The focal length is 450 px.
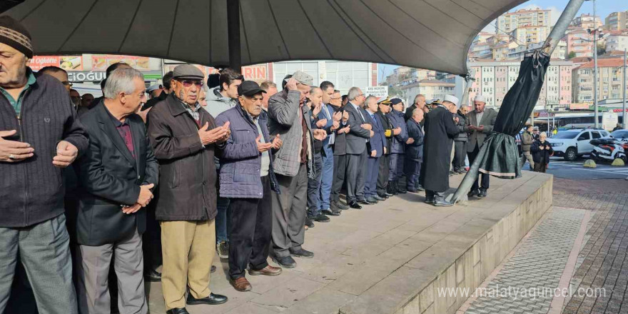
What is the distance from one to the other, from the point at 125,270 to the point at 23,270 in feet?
2.11

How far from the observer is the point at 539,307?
470cm

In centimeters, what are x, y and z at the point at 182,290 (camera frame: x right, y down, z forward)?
(-95, 96, 322)

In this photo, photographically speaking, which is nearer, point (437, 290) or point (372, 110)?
point (437, 290)

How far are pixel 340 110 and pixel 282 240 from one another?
2.81m

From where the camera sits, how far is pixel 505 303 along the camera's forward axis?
15.8 ft

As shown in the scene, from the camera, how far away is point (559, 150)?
80.4ft

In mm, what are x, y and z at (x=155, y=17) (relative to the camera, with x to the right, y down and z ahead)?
(-1943, -1707, 5473)

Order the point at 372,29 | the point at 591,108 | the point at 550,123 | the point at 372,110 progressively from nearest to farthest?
the point at 372,29, the point at 372,110, the point at 550,123, the point at 591,108

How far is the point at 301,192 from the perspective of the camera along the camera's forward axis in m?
4.68

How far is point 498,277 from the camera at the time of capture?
18.4 ft

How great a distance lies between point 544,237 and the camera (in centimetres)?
761

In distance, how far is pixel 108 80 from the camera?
9.44 ft

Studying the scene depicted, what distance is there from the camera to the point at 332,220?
20.8 feet

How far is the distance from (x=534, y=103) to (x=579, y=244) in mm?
2363

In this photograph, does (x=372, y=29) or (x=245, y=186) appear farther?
(x=372, y=29)

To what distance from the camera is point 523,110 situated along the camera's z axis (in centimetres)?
684

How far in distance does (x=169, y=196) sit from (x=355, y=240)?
8.81 feet

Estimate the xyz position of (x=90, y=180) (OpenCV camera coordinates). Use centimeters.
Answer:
(-131, 14, 262)

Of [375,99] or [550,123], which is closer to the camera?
[375,99]

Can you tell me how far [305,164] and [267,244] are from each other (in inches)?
40.7

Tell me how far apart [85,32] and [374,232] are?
4.24m

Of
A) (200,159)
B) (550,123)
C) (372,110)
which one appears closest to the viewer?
(200,159)
